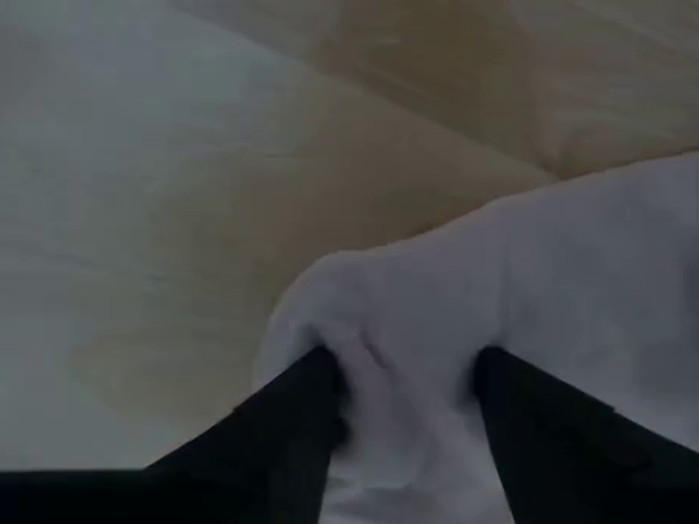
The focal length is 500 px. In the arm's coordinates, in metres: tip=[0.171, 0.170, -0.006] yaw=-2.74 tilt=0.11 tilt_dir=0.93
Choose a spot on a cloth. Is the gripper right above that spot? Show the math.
Cloth: pixel (655, 275)
Where the gripper would land: (412, 363)
Error right in the image ~ 0.045 m
Error up in the image ~ 0.024 m
Image right, in the arm's axes = (cos(yaw), sin(yaw)) = (cos(-2.74), sin(-2.74)) = (-0.920, -0.391)
Image up, in the arm's axes = (-sin(yaw), cos(yaw)) = (0.391, -0.920)
Move = error right * image right + error up * image up = 0.045 * (-0.920, -0.391) + 0.024 * (0.391, -0.920) = (-0.032, -0.040) m
New position = tip + move = (0.171, 0.170) + (-0.032, -0.040) = (0.139, 0.130) m
Length of the move = sqrt((-0.032)**2 + (-0.040)**2) = 0.051 m
Lined up (within 0.02 m)? 0.051 >= 0.02, so no
